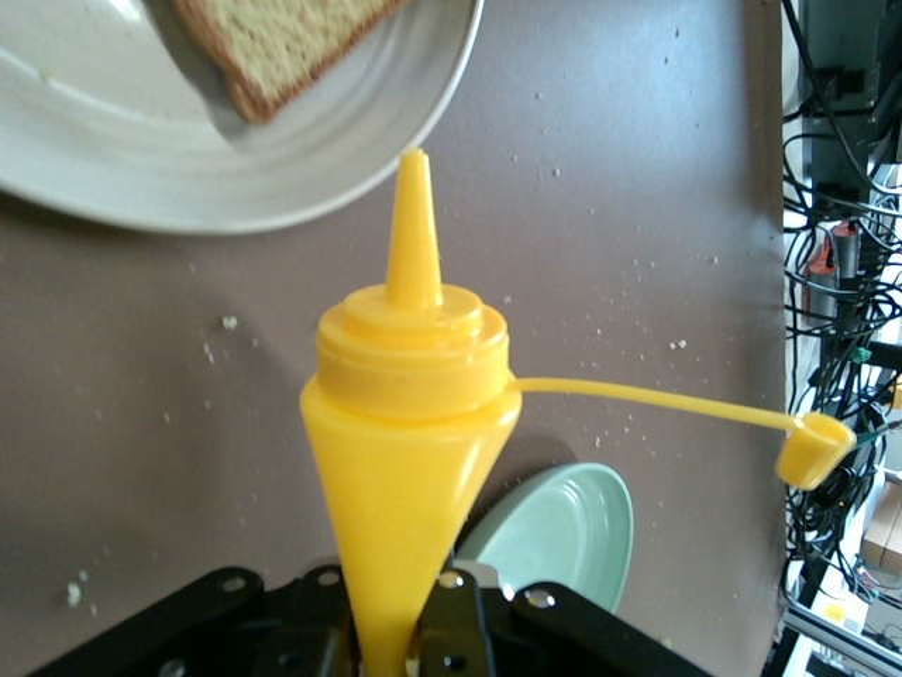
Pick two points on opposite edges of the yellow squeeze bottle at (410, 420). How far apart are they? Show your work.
Physical size ≈ 4.1 cm
Edge pixels: (313, 377), (495, 458)
Apparent size = √((495 − 313)² + (458 − 377)²) = 199 px
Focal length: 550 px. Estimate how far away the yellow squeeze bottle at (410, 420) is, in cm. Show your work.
Distance = focal length × physical size / apparent size = 550 × 4.1 / 199 = 11.3 cm
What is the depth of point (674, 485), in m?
0.500
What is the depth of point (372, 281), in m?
0.220
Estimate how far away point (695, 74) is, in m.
0.361
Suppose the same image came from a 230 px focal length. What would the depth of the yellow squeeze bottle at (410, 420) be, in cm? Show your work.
Distance = focal length × physical size / apparent size = 230 × 4.1 / 199 = 4.7 cm
